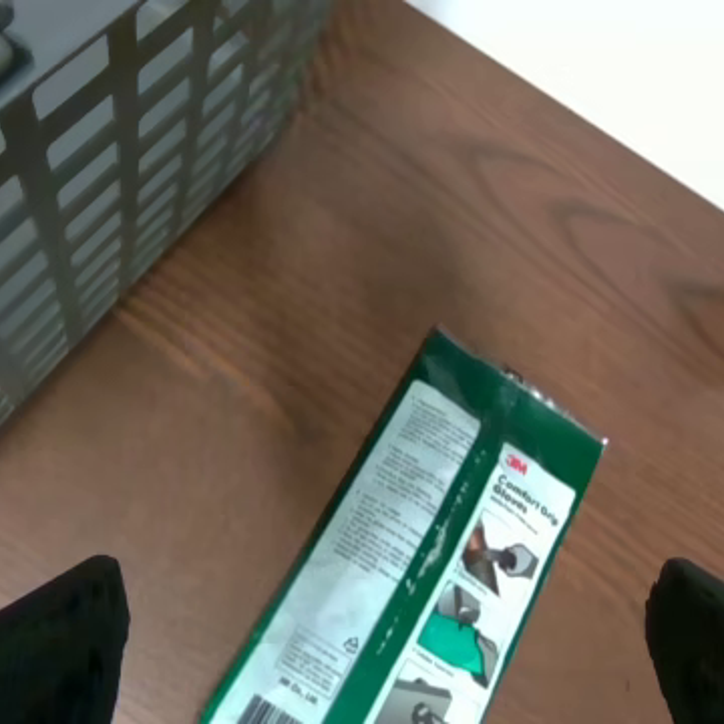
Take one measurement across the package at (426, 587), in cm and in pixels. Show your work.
Real size ≈ 13.6 cm
Edge pixels: (318, 523), (515, 641)
Size in the image = sqrt((515 - 318)^2 + (641 - 523)^2) = 230 px
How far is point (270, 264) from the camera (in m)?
0.422
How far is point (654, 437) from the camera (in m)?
0.464
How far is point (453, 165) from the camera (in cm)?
49.0
